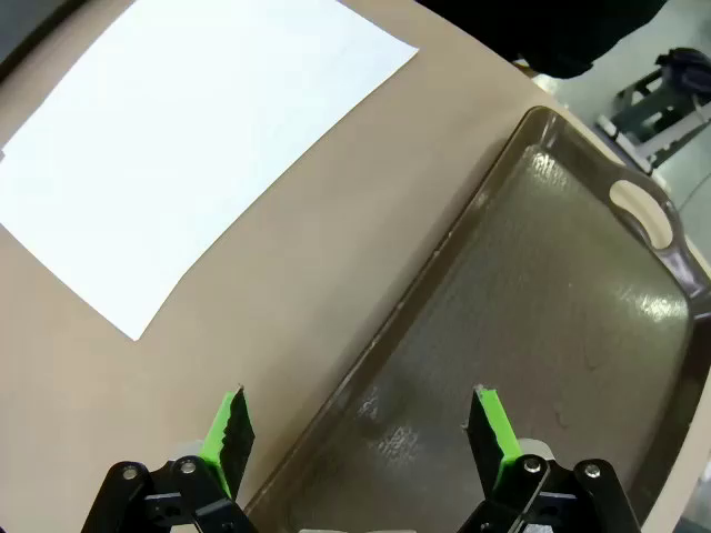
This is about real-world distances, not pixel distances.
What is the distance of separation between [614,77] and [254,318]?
86.77 inches

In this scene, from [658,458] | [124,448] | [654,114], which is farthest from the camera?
[654,114]

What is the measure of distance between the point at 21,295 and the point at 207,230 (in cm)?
15.5

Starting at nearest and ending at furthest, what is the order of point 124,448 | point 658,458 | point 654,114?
point 124,448 → point 658,458 → point 654,114

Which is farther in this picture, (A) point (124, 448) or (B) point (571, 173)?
(B) point (571, 173)

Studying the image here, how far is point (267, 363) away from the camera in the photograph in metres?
0.24

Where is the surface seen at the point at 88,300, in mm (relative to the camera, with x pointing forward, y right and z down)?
(226, -180, 14)

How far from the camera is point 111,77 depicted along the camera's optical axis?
0.838ft

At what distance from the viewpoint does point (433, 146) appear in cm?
28.3

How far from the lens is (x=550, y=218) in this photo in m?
0.28

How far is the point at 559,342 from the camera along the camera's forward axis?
0.27m

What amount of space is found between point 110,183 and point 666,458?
49.7 centimetres

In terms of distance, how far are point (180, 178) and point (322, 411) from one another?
17.9 centimetres

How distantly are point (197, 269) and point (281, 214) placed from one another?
0.214ft

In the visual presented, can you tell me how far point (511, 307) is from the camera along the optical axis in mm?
263

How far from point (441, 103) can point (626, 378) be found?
26.8 centimetres

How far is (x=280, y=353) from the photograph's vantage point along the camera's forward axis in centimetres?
24.0

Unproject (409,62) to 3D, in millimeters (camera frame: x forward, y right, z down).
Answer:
(296, 43, -178)

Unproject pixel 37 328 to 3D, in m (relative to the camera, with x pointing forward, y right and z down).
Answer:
(0.216, -0.225, 0.034)

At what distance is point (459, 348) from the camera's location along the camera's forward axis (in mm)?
252

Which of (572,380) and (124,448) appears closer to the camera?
(124,448)

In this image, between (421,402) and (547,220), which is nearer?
(421,402)

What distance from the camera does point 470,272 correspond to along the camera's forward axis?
26.3 centimetres
